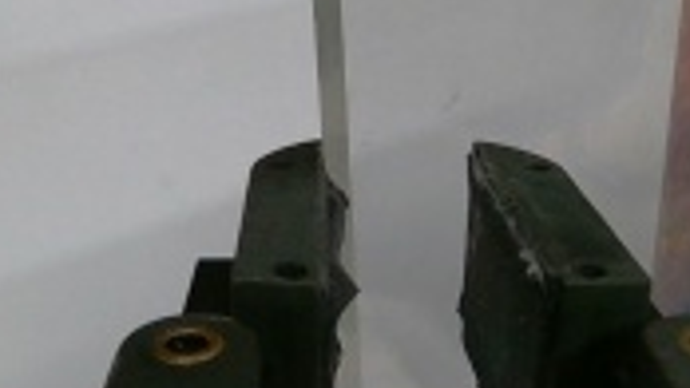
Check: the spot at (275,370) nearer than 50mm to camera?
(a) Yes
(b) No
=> b
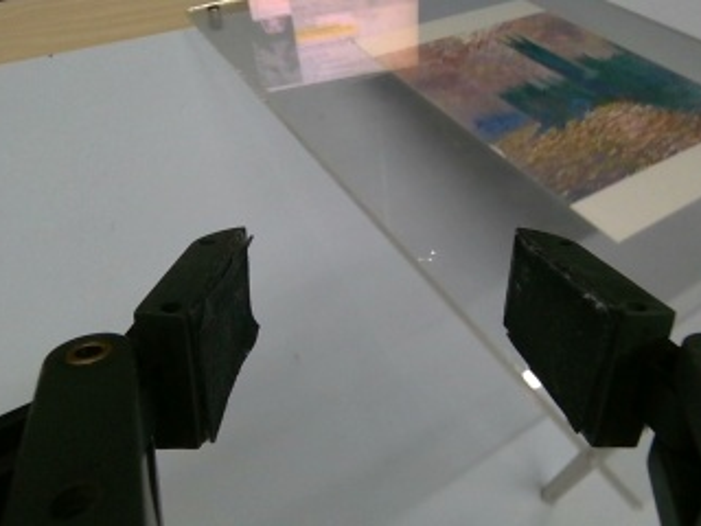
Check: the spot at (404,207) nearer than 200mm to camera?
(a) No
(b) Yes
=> a
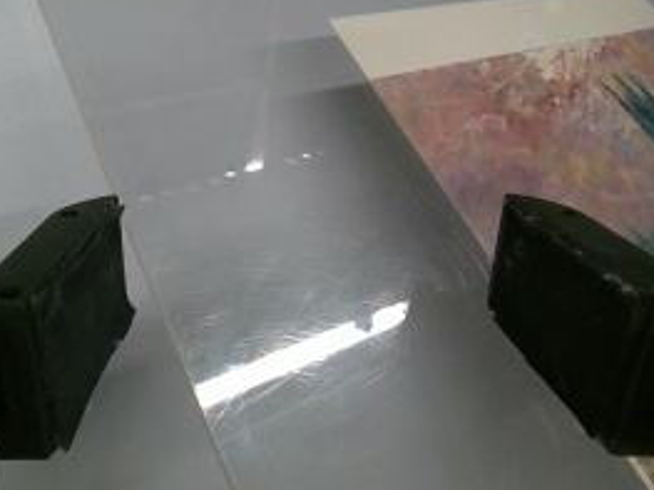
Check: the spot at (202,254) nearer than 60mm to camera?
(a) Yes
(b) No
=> b
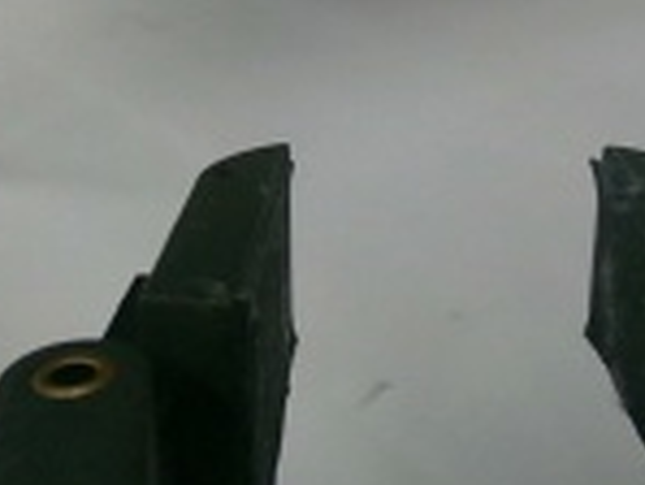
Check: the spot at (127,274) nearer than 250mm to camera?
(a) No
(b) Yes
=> b
